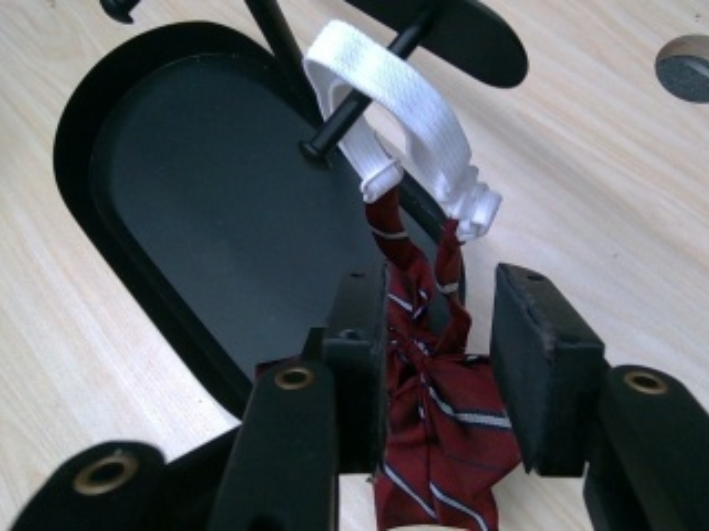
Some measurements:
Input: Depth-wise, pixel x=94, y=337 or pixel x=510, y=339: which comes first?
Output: Pixel x=510, y=339
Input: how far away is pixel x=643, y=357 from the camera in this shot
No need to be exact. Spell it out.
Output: Twenty-three centimetres
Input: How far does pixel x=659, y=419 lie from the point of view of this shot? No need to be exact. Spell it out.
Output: Six centimetres
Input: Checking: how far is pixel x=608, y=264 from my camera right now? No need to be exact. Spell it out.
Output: Twenty-five centimetres
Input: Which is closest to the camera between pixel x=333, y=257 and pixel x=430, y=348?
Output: Pixel x=430, y=348
